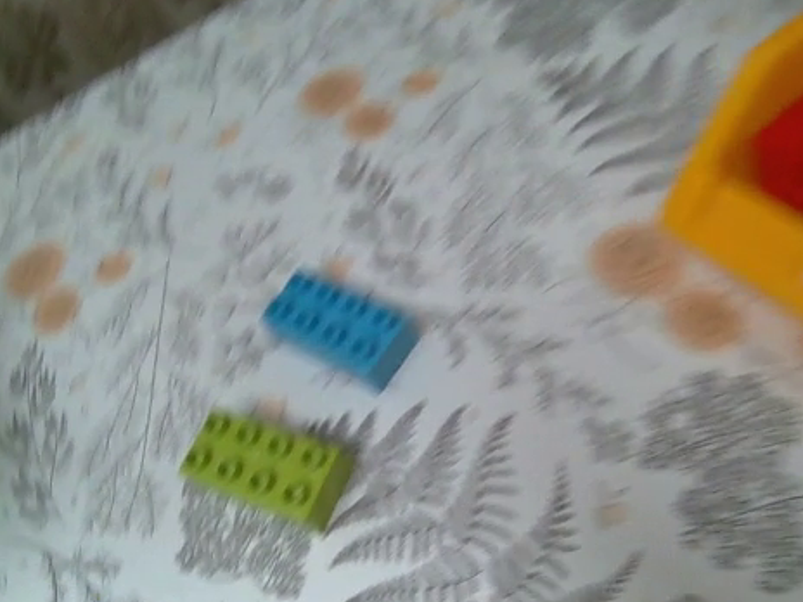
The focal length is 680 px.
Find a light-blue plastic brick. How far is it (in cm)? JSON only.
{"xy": [357, 333], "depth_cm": 29.0}
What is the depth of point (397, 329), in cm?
28.5
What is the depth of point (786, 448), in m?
0.243
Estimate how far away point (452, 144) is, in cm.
35.7
